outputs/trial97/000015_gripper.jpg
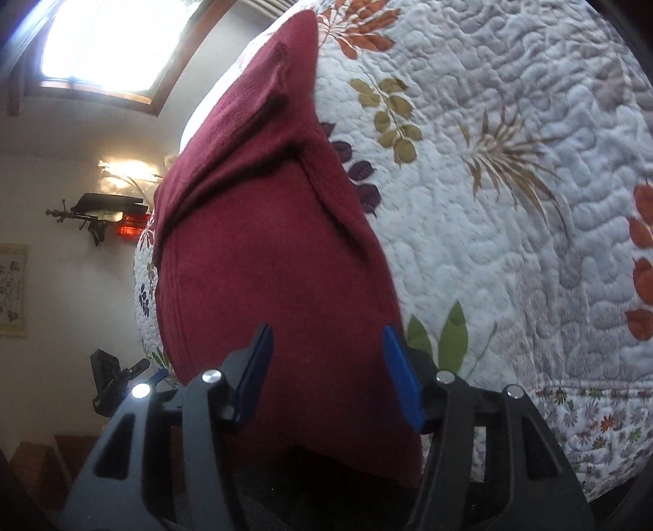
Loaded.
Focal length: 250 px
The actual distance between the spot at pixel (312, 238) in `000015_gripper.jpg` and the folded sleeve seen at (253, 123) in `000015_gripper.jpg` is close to 11 cm.
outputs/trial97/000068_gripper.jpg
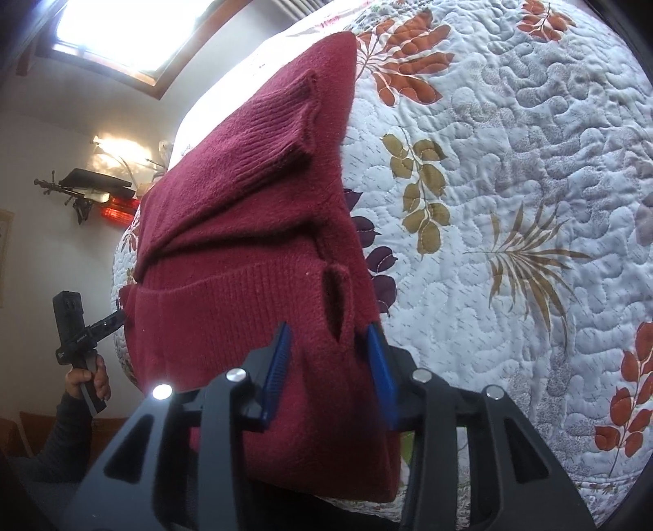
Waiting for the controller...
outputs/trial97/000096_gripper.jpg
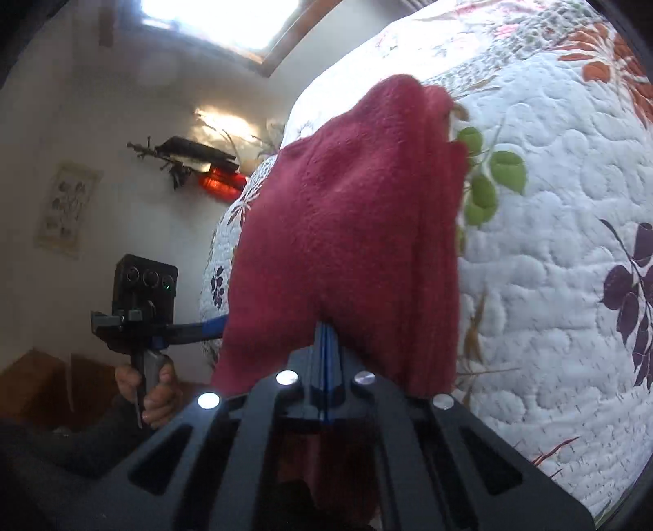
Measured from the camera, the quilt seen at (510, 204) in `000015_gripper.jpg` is 15 cm away.
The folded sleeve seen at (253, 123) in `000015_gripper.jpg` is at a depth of 17 cm.
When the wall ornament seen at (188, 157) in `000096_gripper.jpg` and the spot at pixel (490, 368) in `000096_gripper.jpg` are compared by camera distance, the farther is the wall ornament seen at (188, 157) in `000096_gripper.jpg`.
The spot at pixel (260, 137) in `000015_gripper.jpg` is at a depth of 17 cm.
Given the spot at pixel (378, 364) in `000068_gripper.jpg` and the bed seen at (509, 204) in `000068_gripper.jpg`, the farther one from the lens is the bed seen at (509, 204) in `000068_gripper.jpg`.
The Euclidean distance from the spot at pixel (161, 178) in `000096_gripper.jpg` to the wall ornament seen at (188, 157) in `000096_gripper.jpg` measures 44 cm.
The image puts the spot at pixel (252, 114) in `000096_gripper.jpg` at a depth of 231 cm.
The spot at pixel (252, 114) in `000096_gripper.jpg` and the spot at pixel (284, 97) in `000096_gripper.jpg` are 53 cm apart.
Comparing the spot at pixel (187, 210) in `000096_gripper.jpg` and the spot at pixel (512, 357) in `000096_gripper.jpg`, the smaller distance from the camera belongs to the spot at pixel (512, 357) in `000096_gripper.jpg`.
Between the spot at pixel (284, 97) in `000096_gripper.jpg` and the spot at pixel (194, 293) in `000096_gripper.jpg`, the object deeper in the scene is the spot at pixel (194, 293) in `000096_gripper.jpg`.
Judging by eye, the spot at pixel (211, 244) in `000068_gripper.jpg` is 18 cm from the camera.
